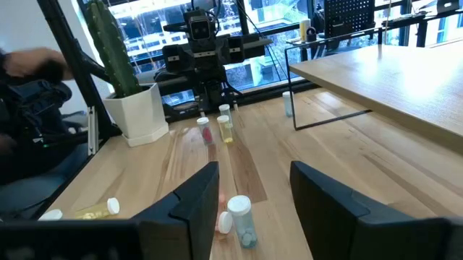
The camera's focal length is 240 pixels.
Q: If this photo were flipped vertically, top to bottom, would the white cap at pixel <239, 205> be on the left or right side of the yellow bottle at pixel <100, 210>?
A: right
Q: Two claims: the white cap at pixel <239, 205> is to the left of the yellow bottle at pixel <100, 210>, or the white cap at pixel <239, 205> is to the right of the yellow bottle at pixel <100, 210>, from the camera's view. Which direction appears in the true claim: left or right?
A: right
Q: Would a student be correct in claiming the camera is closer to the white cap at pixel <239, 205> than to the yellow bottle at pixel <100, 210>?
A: yes
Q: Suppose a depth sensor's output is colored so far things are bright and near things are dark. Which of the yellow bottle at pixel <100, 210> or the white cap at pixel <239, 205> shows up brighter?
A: the yellow bottle
